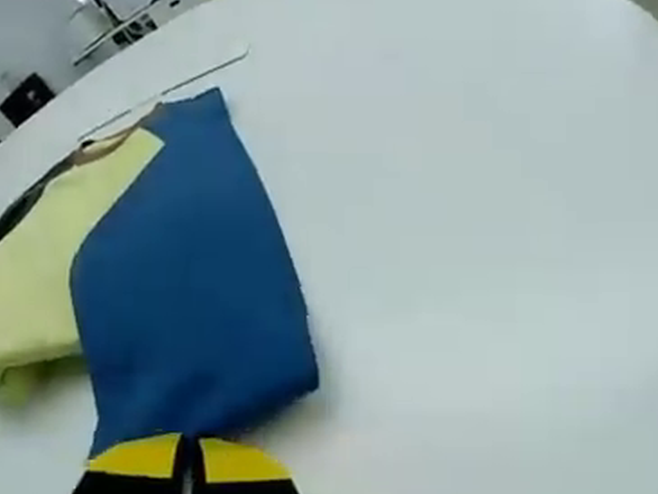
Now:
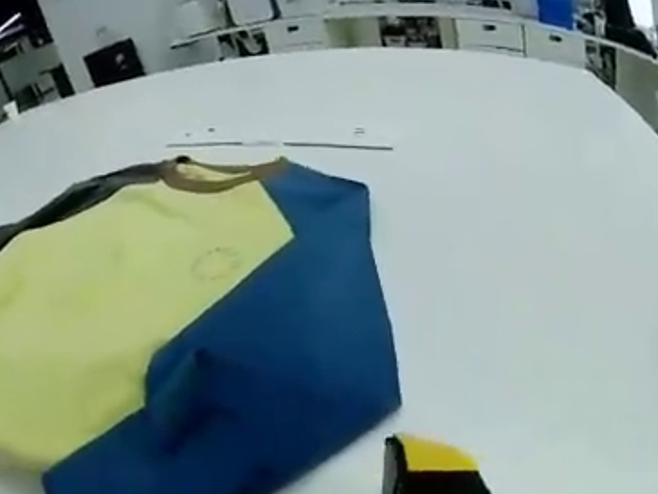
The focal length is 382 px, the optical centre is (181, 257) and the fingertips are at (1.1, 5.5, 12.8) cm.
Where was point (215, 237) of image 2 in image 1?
[115, 181]
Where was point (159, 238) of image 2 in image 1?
[77, 206]
